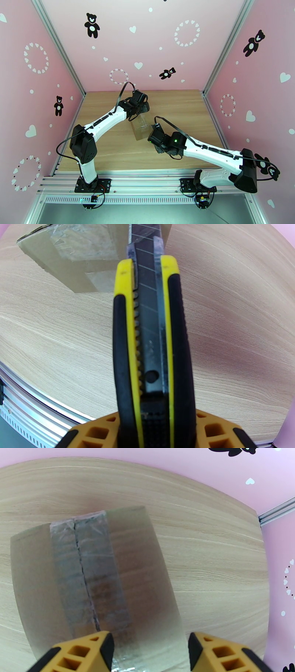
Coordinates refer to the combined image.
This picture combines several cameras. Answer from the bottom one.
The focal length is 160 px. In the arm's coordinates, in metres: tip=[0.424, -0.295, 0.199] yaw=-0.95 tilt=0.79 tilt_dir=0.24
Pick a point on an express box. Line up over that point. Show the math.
Express box: pixel (92, 577)
Spot straight below the gripper: (141, 631)
Offset right in the picture ≈ -0.039 m
Offset up in the picture ≈ 0.040 m
Picture right, in the arm's axes = (cos(yaw), sin(yaw)) = (cos(-0.95), sin(-0.95)) = (0.582, -0.813)
Picture up, in the arm's axes = (-sin(yaw), cos(yaw)) = (0.813, 0.582)
Move = offset right × picture right + offset up × picture up = -0.039 × (0.582, -0.813) + 0.040 × (0.813, 0.582) = (0.010, 0.055) m
New position = tip + move = (0.424, -0.295) + (0.010, 0.055) = (0.434, -0.240) m
Length of the move = √(0.010² + 0.055²) = 0.056 m
Lined up before moving (within 0.02 m)? 0.056 ≥ 0.02, so no
